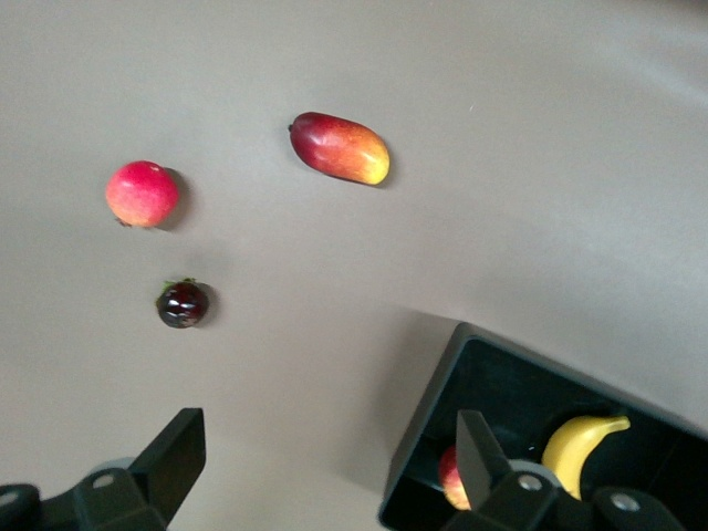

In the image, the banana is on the right.
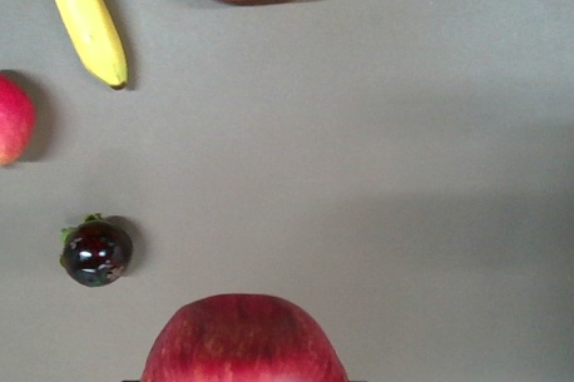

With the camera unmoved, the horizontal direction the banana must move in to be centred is right.
